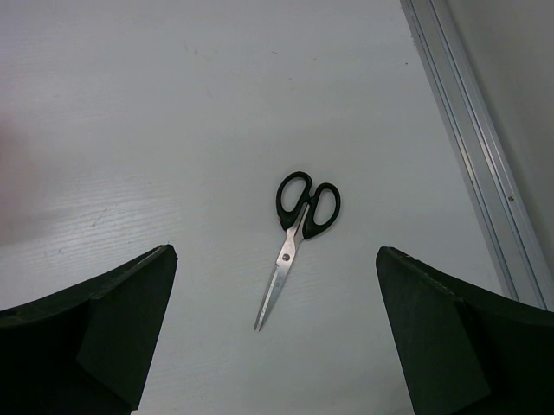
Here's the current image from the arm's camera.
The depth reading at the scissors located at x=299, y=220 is 0.335m.
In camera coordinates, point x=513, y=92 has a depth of 0.432m.
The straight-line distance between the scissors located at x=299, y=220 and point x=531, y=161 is 0.323m.
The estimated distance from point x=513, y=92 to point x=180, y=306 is 0.474m.
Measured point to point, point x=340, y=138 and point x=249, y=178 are 0.109m apart.
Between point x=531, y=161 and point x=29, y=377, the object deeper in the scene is point x=531, y=161.
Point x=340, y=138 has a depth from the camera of 0.369m.
